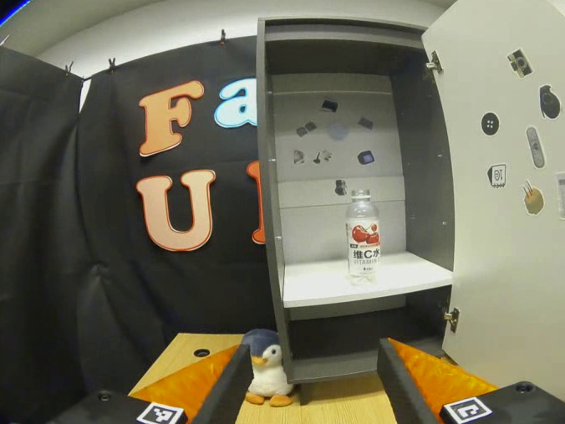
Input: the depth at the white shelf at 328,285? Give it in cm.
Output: Maybe 49.1 centimeters.
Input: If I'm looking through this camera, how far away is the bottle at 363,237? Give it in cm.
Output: It's roughly 46.2 centimeters from the lens.
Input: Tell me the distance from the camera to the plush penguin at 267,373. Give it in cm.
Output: The camera is 50.8 centimeters from the plush penguin at 267,373.
